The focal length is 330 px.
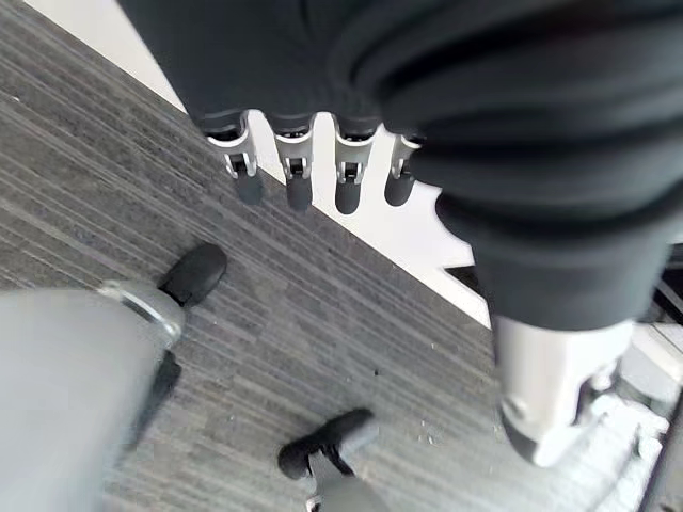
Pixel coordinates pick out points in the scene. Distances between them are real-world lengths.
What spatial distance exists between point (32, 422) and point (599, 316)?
161mm

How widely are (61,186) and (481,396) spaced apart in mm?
858

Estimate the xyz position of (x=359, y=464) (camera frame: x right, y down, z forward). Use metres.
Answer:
(0.016, 0.363, 0.643)

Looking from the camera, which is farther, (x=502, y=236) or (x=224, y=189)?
(x=224, y=189)

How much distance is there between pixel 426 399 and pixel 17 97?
86.0 centimetres

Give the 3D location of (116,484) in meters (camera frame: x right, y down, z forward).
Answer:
(-0.368, 0.330, 0.526)

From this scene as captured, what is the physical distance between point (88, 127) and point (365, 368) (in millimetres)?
614

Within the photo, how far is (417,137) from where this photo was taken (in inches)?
2.66

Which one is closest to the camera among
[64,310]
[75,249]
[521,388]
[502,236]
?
[502,236]

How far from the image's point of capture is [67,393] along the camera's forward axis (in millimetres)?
121

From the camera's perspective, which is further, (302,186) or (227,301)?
(227,301)

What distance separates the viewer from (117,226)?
531 mm

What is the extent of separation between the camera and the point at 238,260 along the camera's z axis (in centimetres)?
58.5

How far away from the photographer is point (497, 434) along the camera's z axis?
74.8 cm

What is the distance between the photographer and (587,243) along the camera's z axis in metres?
0.06

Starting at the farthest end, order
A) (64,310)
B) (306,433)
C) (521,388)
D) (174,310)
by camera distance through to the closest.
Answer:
(306,433) > (174,310) > (64,310) > (521,388)

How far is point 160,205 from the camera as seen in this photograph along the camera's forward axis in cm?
55.0

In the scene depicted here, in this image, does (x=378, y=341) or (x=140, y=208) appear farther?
(x=378, y=341)

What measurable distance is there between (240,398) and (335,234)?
33.9cm

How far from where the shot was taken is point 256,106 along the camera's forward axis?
8.3 centimetres

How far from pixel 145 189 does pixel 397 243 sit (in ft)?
1.39

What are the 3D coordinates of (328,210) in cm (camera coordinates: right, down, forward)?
(-4.1, -11.8, 61.2)

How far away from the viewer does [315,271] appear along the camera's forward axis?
62.5cm
